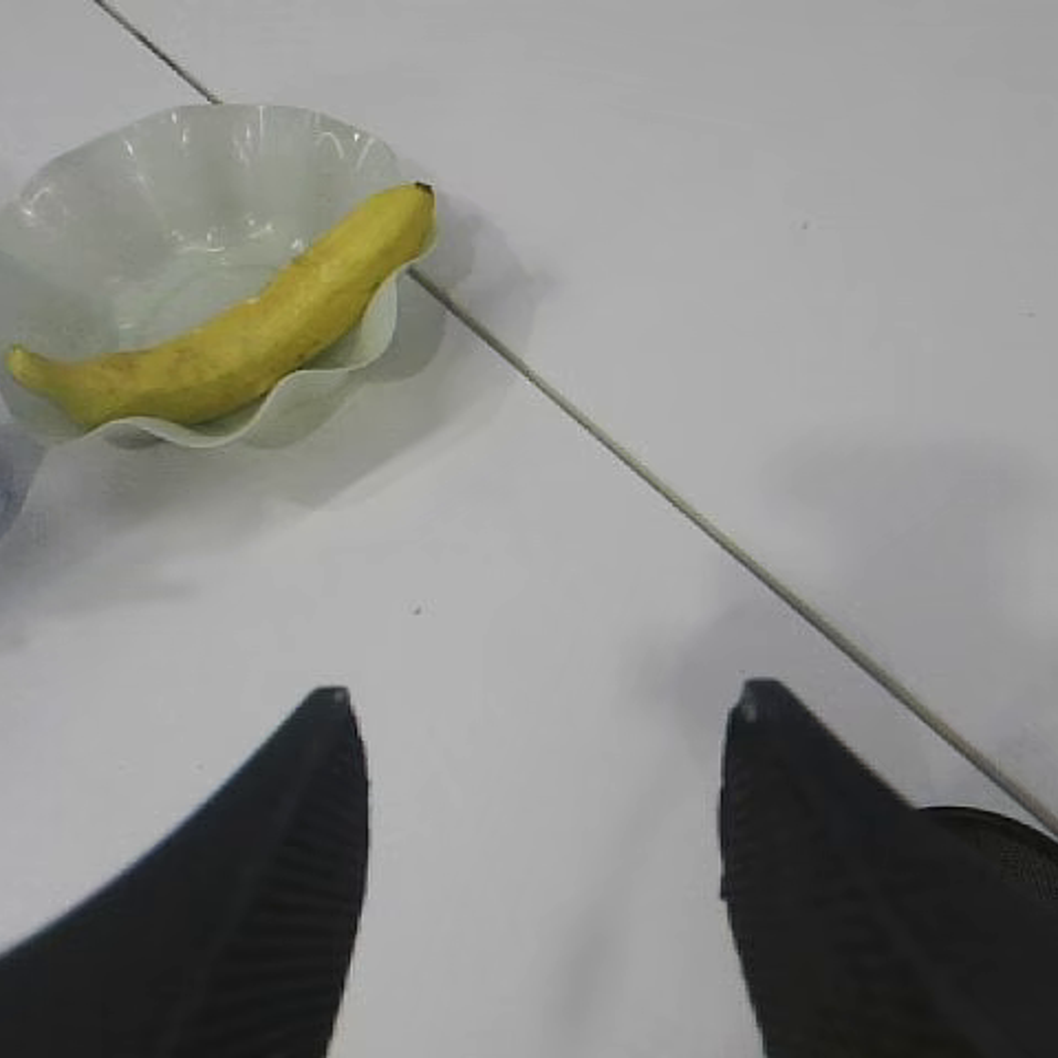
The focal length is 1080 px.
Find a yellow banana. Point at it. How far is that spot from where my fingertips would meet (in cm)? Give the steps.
Where the fingertips would meet: pixel (537, 714), depth ~ 12.1 cm
Yellow banana: pixel (221, 364), depth ~ 49.6 cm
Forward = object depth - fingertip depth = 49.6 - 12.1 = 37.5 cm
Right of the fingertips ~ -14.8 cm
Down from the fingertips ~ -8.2 cm
Distance = sqrt(forward**2 + right**2 + down**2) = sqrt(37.5**2 + (-14.8)**2 + (-8.2)**2) = 41.1 cm
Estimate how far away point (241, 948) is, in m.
0.074
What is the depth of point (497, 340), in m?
0.539
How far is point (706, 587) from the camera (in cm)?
44.8
